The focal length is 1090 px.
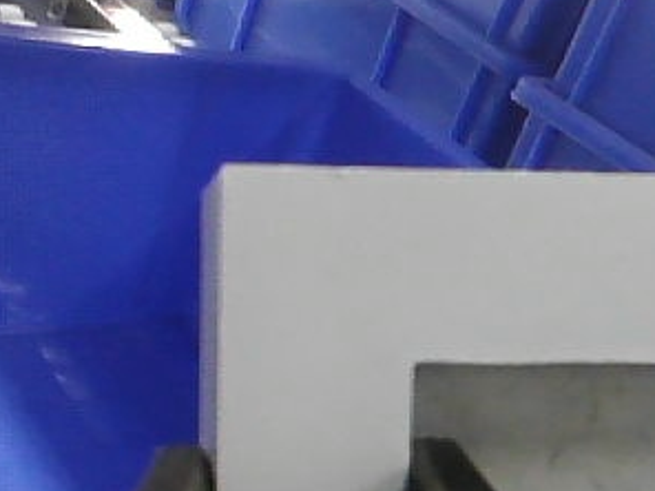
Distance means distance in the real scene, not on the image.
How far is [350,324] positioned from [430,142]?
1.582 ft

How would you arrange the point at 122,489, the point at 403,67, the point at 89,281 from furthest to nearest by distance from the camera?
the point at 403,67 → the point at 89,281 → the point at 122,489

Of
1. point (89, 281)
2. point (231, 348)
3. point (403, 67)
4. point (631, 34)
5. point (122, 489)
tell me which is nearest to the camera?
point (231, 348)

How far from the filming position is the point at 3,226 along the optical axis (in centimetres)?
54.0

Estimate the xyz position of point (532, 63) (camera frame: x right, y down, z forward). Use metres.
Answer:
(0.142, -0.126, 0.757)

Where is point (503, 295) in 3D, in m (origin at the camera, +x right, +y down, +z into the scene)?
(0.017, 0.005, 0.106)

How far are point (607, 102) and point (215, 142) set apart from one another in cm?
26.9

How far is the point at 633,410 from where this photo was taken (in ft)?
0.397

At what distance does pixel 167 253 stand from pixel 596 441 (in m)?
0.510

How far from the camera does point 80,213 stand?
1.853ft

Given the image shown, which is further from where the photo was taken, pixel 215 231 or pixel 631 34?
pixel 631 34

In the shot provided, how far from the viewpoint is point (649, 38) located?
2.226ft

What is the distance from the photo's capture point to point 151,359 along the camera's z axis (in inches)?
23.81

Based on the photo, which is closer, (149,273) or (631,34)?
(149,273)

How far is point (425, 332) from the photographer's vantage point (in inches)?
4.16

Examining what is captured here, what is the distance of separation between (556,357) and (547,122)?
64.0cm

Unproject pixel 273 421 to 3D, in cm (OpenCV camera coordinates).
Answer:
(-0.5, 1.7, 10.5)

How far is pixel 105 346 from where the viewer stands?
1.969ft

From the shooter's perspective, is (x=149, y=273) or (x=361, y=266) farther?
(x=149, y=273)

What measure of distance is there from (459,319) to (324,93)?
0.526 m

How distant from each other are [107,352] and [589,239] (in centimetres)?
51.3

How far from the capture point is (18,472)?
1.624 feet

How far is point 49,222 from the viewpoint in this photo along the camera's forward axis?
55.6 centimetres
